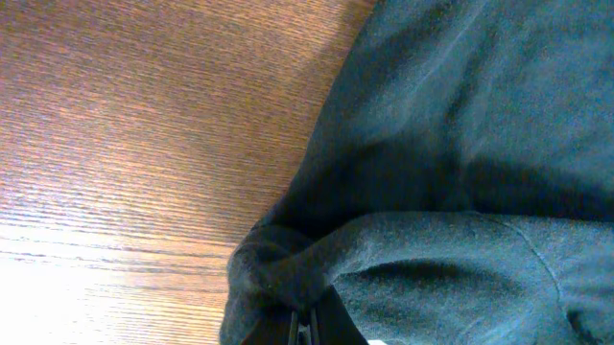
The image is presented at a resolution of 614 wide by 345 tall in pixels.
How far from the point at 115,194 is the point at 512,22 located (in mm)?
231

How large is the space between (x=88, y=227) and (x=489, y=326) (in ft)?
0.796

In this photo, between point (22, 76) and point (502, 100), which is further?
point (502, 100)

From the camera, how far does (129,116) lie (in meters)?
0.151

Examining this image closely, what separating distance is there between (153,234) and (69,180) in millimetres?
48

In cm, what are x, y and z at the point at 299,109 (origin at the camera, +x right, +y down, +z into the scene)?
(-0.4, -3.3, 16.4)

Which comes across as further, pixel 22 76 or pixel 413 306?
pixel 413 306

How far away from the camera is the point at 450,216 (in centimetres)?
17.5

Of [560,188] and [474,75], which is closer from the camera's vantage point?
[474,75]

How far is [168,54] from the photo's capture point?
150 mm

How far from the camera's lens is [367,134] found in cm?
16.7

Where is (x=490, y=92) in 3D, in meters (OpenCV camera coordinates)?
(0.105, -0.047, 0.179)

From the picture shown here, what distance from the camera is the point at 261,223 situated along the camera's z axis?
16.6cm

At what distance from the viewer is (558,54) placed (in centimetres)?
18.0

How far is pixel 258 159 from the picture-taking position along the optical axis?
0.165 m

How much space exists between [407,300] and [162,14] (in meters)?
0.196

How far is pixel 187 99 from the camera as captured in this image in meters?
0.154
